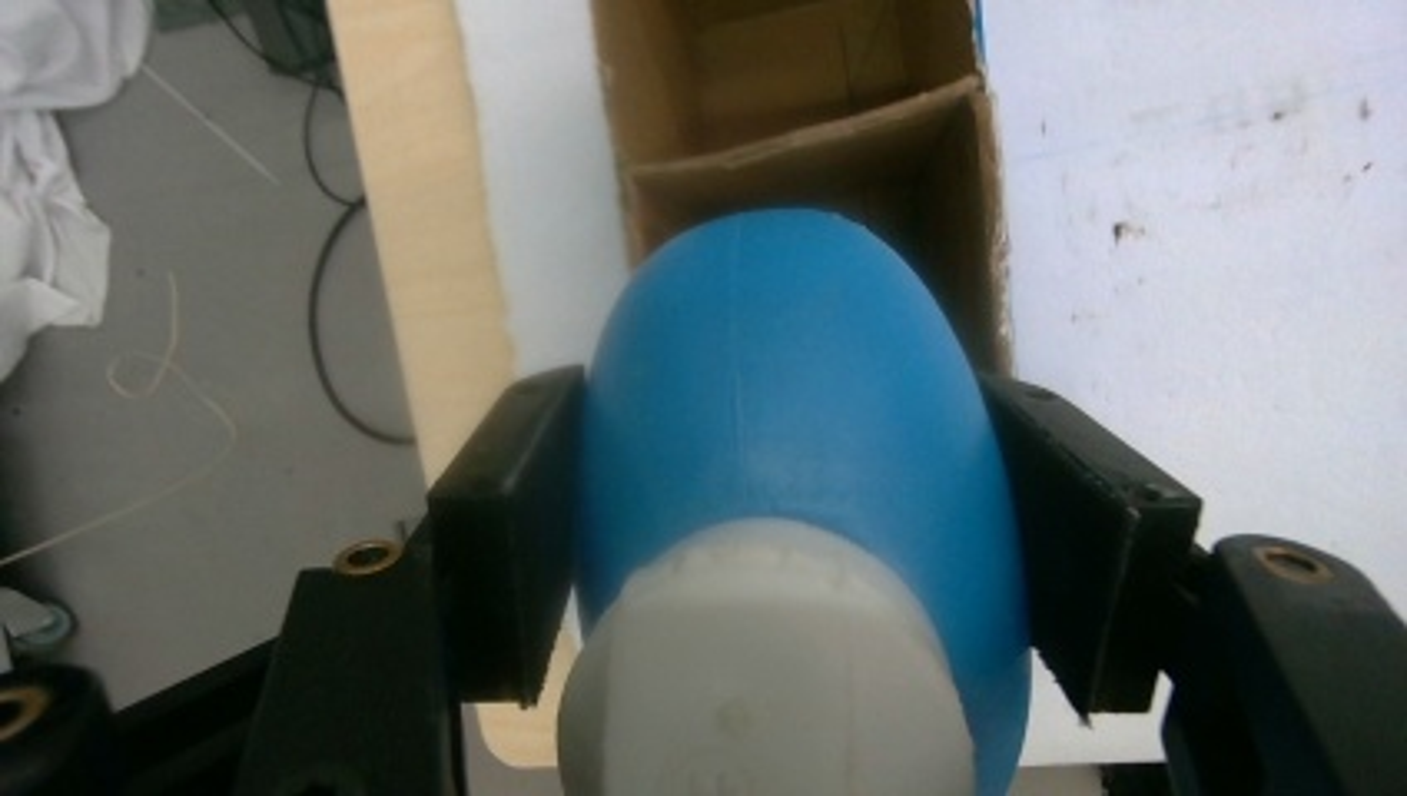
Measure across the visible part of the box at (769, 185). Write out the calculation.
Physical size ≈ 9.9 cm
Opposite edges: (622, 185), (997, 185)
Size in pixels = 997 - 622 = 375 px
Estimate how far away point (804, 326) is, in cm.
8.4
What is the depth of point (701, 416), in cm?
8.1
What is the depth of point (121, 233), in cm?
124.4
